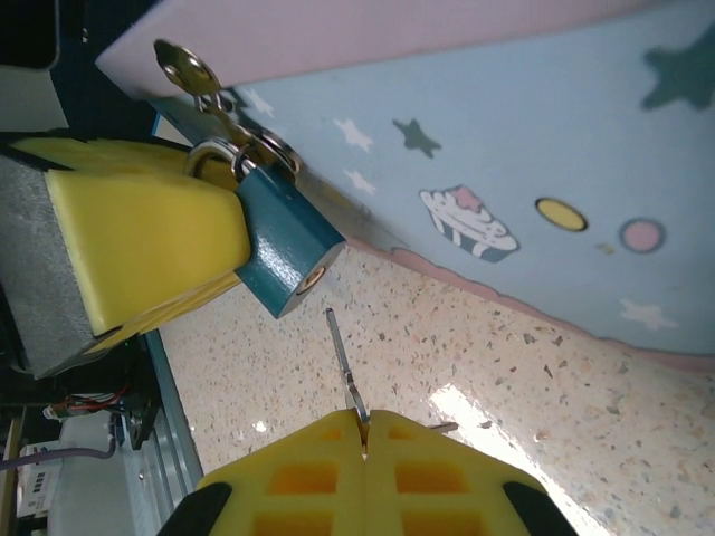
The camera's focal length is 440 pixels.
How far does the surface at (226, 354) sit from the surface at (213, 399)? 37 millimetres
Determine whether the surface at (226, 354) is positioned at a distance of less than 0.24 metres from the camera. no
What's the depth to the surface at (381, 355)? 196 millimetres
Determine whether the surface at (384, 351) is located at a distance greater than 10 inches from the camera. no
